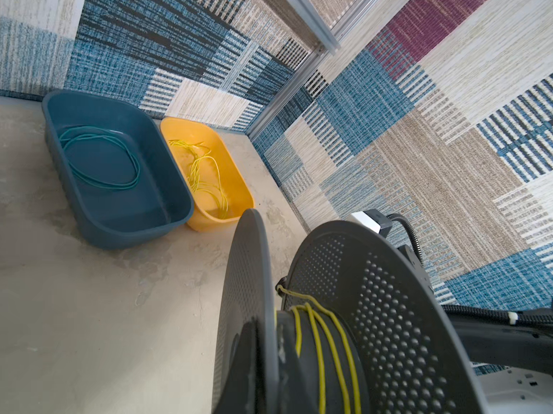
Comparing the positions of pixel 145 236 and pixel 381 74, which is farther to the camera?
pixel 381 74

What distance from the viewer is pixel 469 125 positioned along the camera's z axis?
0.585 m

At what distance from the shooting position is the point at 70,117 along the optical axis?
377 millimetres

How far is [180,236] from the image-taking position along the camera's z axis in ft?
1.460

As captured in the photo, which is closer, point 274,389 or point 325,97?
point 274,389

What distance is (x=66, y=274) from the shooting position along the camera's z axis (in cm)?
29.8

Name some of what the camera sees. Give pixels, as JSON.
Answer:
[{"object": "yellow cable", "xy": [321, 378]}]

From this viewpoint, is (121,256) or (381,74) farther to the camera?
(381,74)

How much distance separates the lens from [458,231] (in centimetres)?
63.0

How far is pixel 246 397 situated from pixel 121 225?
1.290 ft

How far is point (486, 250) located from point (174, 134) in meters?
0.791

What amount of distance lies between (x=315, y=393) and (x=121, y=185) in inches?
16.56

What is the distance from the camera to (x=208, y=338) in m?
0.388

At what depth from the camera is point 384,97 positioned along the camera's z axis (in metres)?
0.669

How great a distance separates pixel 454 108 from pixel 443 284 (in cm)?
42.6

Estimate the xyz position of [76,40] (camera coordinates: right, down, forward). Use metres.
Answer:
(-0.321, -0.251, 0.369)

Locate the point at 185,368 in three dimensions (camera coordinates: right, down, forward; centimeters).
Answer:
(-12.9, 21.3, 34.3)

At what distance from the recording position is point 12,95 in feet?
1.224
